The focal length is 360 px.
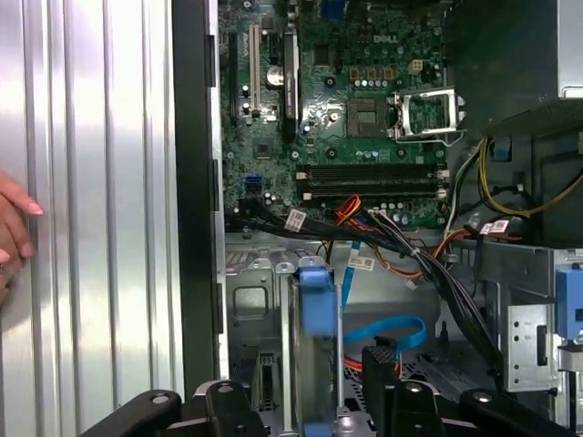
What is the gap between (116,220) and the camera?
1.257 feet

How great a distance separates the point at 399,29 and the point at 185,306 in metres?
0.353

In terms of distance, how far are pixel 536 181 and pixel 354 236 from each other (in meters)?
0.240

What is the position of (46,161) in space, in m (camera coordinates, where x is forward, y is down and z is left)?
(0.376, -0.064, 0.256)

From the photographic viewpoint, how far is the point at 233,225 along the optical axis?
0.364m

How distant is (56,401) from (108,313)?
109 millimetres

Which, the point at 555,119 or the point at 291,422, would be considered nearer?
the point at 291,422

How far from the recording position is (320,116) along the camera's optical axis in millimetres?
378

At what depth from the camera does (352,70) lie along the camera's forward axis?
37.1 centimetres

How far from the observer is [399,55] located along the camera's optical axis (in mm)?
381

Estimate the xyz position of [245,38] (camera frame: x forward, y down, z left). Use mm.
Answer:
(367, -188, 45)

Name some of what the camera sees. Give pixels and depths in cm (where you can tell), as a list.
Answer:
- loose blue flat cable (414, 340)
- disk (314, 310): 23.9 cm

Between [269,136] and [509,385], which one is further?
[269,136]

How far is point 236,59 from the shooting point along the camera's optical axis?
1.196ft

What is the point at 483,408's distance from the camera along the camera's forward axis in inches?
4.05

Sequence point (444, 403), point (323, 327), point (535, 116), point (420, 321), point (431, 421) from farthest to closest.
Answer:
point (535, 116) → point (420, 321) → point (323, 327) → point (444, 403) → point (431, 421)

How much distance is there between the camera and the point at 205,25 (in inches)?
8.49

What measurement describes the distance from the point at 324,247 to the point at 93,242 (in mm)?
246
